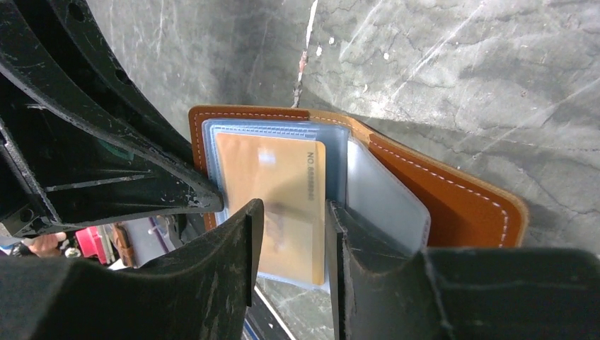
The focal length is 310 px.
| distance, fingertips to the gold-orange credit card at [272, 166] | 0.9 in |
